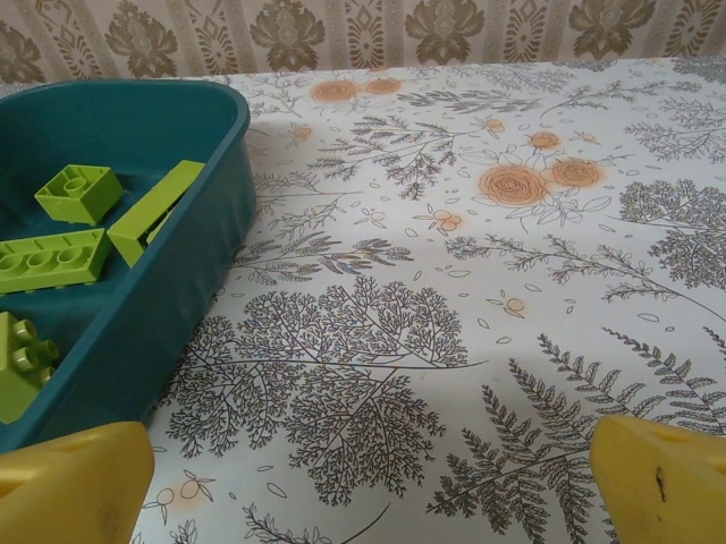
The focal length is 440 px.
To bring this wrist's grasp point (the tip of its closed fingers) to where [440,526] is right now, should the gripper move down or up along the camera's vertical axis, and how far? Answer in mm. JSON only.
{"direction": "down", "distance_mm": 52}

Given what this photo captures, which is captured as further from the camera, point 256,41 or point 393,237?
point 256,41

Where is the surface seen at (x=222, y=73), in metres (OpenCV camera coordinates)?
(-0.141, -0.195, 0.432)

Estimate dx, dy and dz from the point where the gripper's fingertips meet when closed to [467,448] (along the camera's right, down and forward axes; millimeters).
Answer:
(37, 32, 74)

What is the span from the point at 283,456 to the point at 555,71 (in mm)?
361

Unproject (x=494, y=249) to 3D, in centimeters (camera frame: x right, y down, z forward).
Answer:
(6.8, -1.2, 23.6)

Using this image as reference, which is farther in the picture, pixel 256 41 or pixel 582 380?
pixel 256 41

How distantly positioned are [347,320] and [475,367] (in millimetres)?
63

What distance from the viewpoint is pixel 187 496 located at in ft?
0.535

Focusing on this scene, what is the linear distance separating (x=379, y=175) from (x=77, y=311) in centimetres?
18.7

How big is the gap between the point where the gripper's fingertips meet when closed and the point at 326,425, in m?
0.090

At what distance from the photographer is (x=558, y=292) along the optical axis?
213mm

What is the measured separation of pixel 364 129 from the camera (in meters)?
0.325

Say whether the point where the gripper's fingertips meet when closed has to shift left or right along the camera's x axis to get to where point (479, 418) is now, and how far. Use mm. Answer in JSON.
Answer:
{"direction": "right", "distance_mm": 44}

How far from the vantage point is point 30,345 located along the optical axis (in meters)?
0.187

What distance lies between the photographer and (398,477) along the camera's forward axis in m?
0.163

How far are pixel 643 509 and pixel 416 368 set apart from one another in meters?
0.117

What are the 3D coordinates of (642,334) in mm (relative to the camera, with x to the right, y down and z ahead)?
(123, 28, 195)

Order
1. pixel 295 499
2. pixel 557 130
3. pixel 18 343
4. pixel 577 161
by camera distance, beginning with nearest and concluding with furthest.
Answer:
pixel 295 499
pixel 18 343
pixel 577 161
pixel 557 130

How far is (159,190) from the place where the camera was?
0.771 feet

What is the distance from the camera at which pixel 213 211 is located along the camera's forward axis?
198mm

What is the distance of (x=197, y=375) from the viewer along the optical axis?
19.8 cm

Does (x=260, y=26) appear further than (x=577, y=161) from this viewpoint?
Yes

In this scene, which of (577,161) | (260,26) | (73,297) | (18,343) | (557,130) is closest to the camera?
(18,343)

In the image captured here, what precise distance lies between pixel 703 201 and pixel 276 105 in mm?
303

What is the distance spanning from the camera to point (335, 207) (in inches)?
10.56

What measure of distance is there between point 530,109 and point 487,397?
238 millimetres
